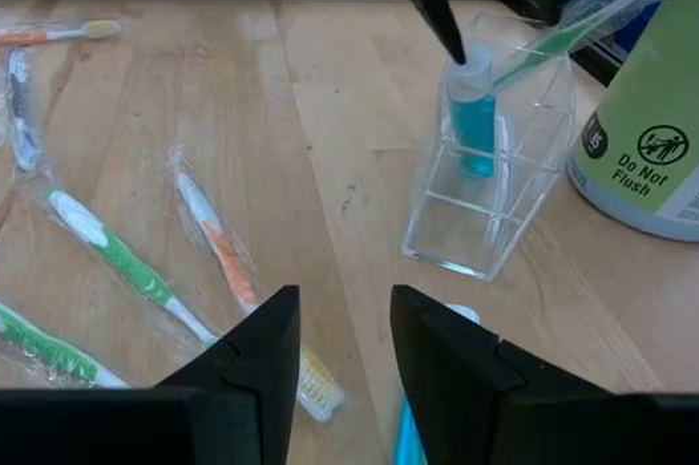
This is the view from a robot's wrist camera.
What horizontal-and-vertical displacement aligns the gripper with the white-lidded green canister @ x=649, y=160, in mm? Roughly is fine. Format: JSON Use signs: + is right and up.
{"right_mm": 188, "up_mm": 6}
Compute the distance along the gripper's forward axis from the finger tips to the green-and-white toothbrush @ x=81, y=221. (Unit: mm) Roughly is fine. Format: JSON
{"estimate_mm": 128}
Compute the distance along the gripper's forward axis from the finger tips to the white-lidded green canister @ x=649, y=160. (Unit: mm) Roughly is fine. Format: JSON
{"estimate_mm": 148}
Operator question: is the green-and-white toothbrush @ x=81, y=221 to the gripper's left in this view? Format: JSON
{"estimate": true}
